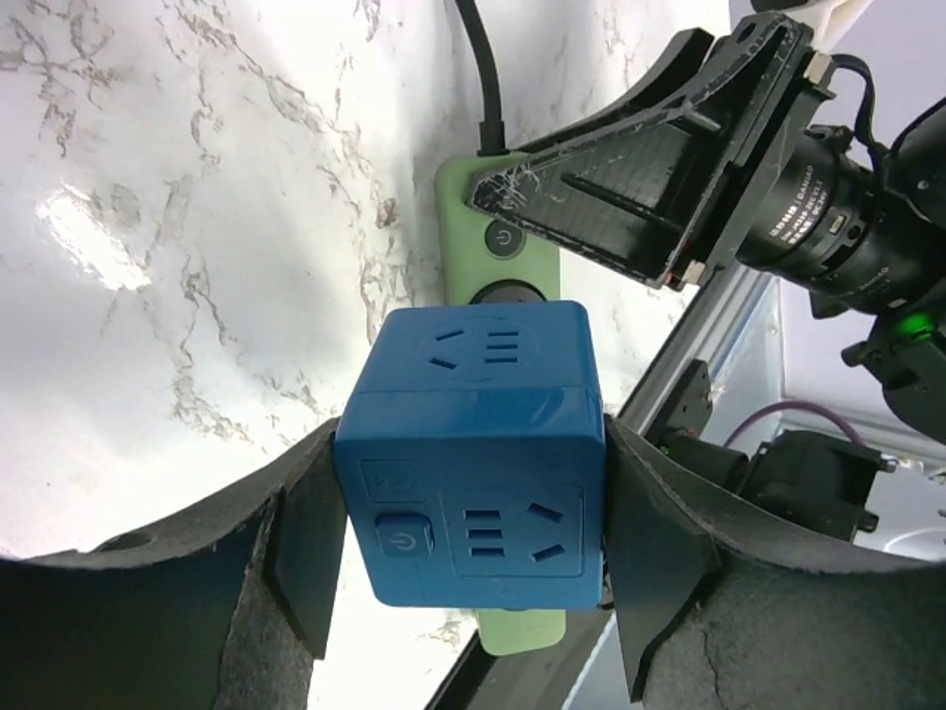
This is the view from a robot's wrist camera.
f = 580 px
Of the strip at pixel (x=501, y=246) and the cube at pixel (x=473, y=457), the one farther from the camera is the strip.
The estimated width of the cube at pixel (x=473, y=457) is 0.056m.
